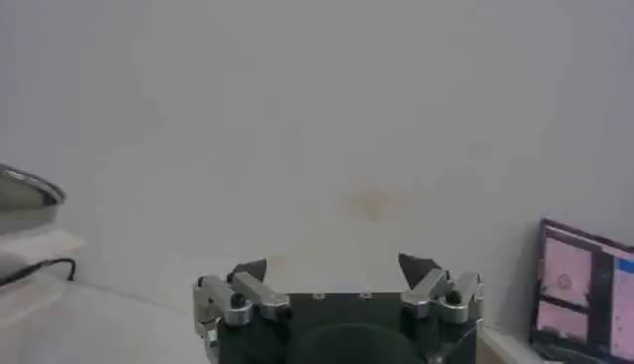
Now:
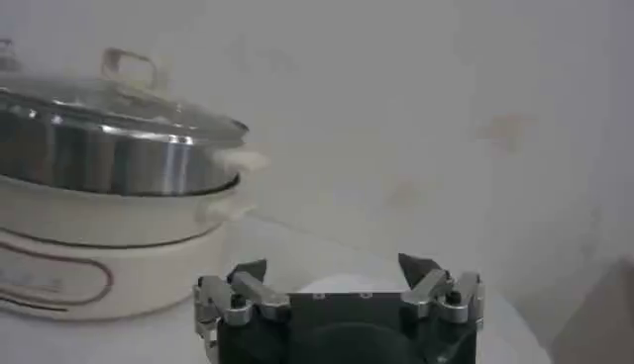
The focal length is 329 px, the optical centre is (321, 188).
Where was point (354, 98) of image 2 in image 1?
[222, 162]
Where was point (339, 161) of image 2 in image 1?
[204, 228]
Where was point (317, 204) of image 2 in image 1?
[177, 274]
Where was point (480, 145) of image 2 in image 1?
[346, 217]
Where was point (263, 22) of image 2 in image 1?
[126, 74]
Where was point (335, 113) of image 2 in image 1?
[201, 176]
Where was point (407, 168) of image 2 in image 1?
[276, 237]
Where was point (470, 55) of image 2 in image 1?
[335, 131]
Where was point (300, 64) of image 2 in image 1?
[166, 123]
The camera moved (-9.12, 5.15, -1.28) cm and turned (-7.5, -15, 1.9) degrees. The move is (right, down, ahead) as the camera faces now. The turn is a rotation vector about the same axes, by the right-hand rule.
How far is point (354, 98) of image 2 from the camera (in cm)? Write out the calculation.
Match in image 1: (222, 162)
Lens distortion: small
With the camera's turn undone = (222, 162) rotated by (7.5, 15, -1.9) degrees = (309, 122)
Parallax in x = 309 - 354 = -45 px
Pixels from centre = 309 - 321 = -12 px
Depth = (focal length * move right - pixels from centre * move ahead) / parallax = (329 * (-9.12) - (-12) * (-1.28)) / (-45) = (-3000.48 - 15.36) / (-45) = -3015.84 / (-45) = 67.0 cm
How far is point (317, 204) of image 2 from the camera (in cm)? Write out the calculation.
Match in image 1: (177, 274)
Lens distortion: small
With the camera's turn undone = (177, 274) rotated by (7.5, 15, -1.9) degrees = (275, 228)
Parallax in x = 275 - 317 = -42 px
Pixels from centre = 275 - 321 = -46 px
Depth = (focal length * move right - pixels from centre * move ahead) / parallax = (329 * (-9.12) - (-46) * (-1.28)) / (-42) = (-3000.48 - 58.88) / (-42) = -3059.36 / (-42) = 72.8 cm
